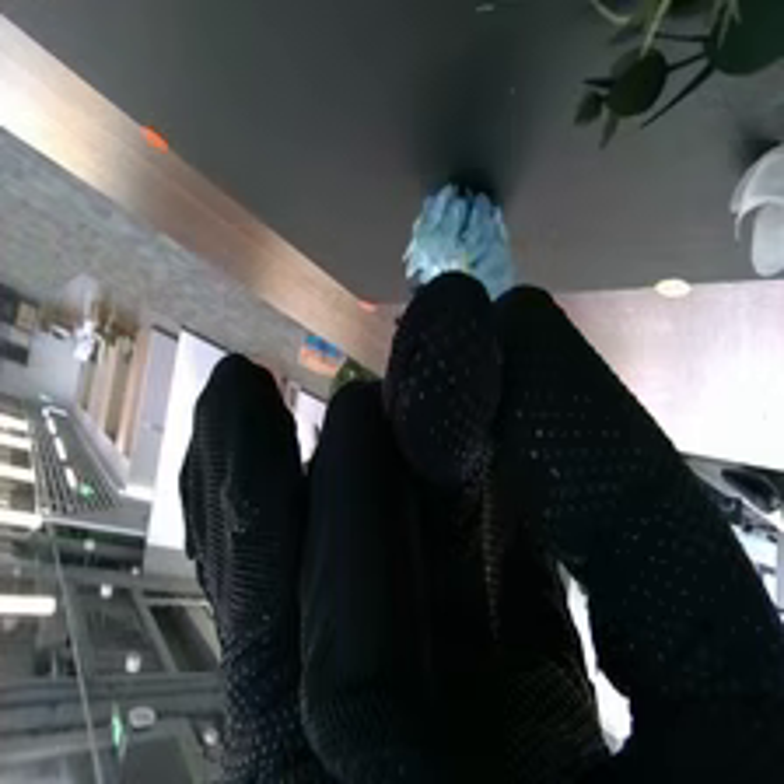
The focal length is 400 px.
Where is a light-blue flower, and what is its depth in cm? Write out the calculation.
Pixel: (460, 239)
Endpoints: (410, 231), (507, 244)
Span in pixels = sqrt((507 - 410)^2 + (244 - 231)^2) = 98 px
True span: about 4.1 cm
Depth = focal length * true span / span in pixels = 400 * 4.1 / 98 = 16.7 cm
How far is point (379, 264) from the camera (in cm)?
25.0
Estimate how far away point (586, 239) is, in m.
0.170
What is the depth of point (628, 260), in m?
0.171
